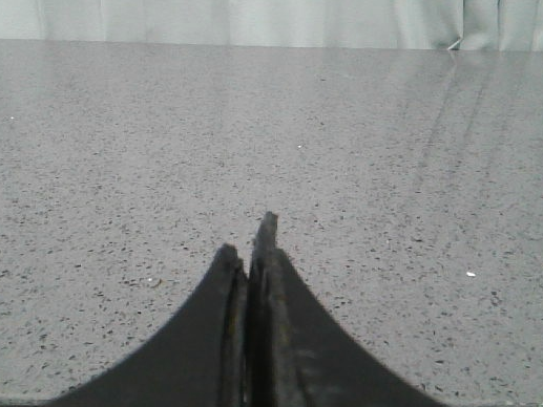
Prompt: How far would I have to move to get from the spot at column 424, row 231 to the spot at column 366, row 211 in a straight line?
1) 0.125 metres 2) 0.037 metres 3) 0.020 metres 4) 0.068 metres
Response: 2

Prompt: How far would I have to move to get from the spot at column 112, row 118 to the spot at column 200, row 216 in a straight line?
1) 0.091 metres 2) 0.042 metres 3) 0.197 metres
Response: 3

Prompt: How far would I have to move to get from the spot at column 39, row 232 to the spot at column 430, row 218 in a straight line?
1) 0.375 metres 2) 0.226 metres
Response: 2

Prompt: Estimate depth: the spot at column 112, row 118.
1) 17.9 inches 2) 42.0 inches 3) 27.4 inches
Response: 1

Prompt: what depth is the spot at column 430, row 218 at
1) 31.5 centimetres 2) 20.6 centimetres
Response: 1

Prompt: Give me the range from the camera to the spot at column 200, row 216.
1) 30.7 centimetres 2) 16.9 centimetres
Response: 1

